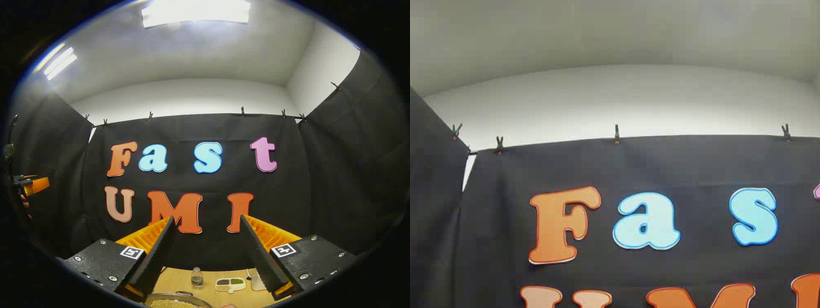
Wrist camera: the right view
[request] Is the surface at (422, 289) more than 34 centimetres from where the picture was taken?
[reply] Yes.
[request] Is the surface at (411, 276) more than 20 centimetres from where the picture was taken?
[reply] Yes.
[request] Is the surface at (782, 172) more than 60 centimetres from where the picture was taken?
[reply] Yes.
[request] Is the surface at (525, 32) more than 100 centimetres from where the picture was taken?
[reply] Yes.
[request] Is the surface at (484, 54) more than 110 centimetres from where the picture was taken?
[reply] Yes.
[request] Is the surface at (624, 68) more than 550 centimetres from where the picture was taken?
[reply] No.
